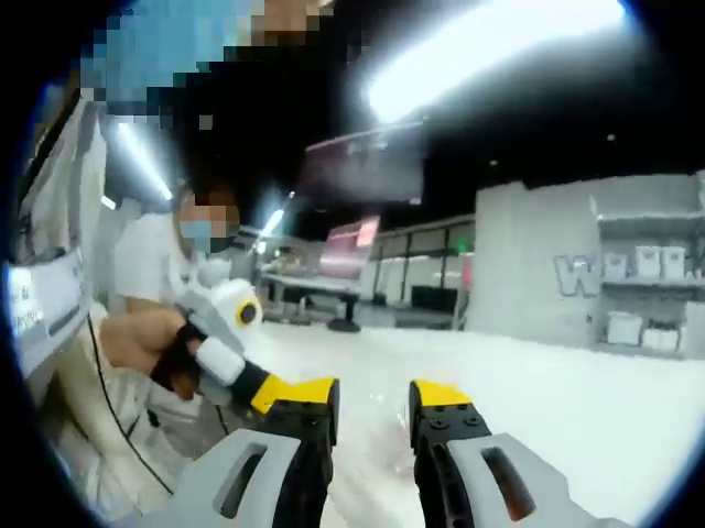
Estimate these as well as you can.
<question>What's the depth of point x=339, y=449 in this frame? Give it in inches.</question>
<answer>Its depth is about 5.3 in.</answer>
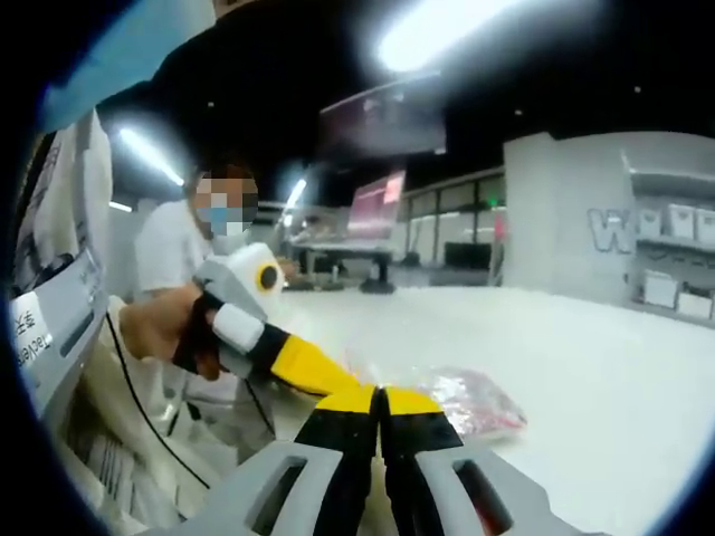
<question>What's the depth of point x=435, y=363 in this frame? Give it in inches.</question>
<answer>Its depth is about 9.1 in.</answer>
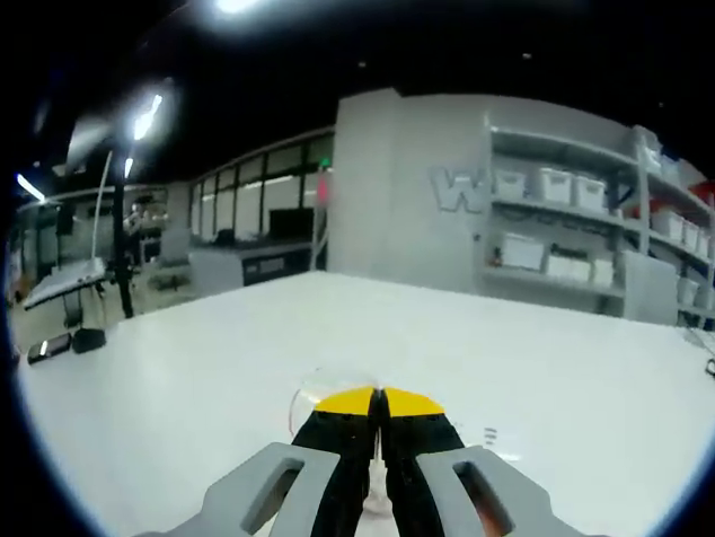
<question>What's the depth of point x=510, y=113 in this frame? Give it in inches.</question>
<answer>Its depth is about 74.8 in.</answer>
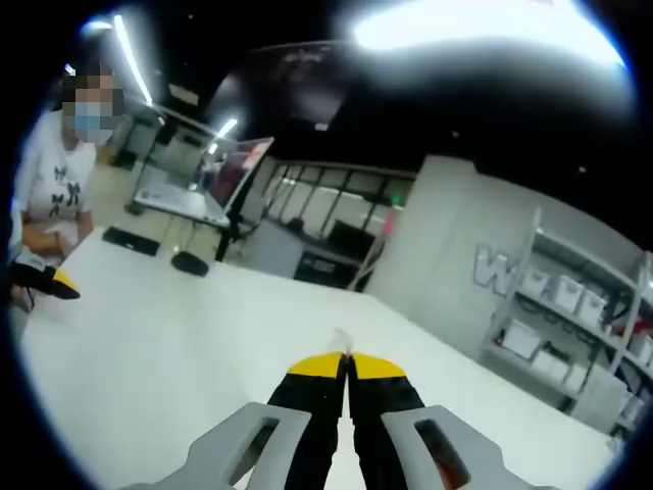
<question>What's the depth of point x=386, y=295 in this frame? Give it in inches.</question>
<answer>Its depth is about 105.1 in.</answer>
